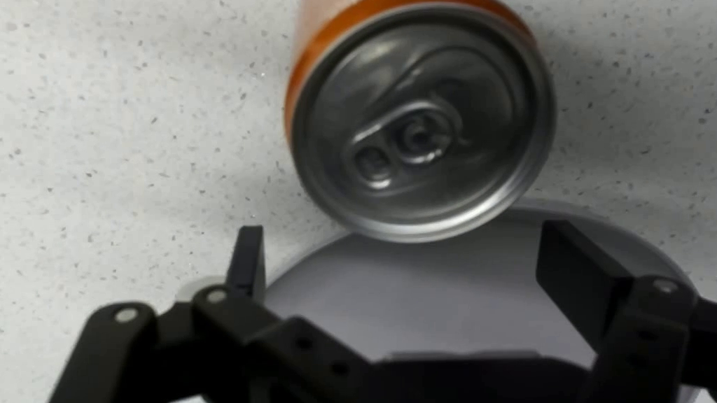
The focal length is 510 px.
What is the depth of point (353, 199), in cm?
11.4
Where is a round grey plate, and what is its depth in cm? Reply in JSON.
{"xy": [445, 295], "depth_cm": 26.3}
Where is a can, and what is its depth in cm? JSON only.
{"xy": [421, 101], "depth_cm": 10.1}
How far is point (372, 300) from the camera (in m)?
0.266
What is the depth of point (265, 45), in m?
0.200
